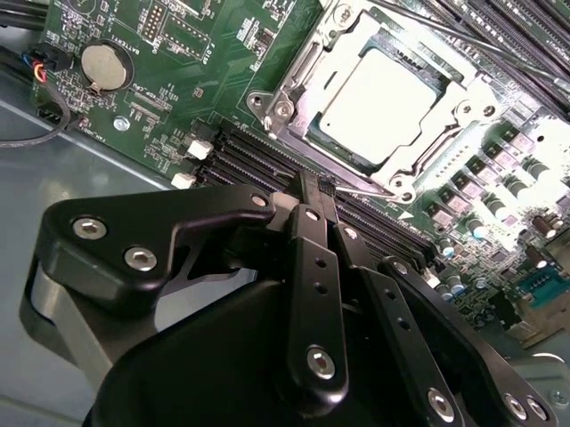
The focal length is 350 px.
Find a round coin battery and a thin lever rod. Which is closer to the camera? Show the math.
Round coin battery: pixel (104, 67), depth ≈ 15.7 cm
Thin lever rod: pixel (360, 192), depth ≈ 19.1 cm
Compare the depths: 15.7 < 19.1
Closer: round coin battery
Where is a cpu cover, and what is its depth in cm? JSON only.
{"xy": [428, 151], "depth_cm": 17.2}
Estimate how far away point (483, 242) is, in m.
0.206
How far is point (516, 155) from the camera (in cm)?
17.4
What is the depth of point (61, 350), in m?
0.076
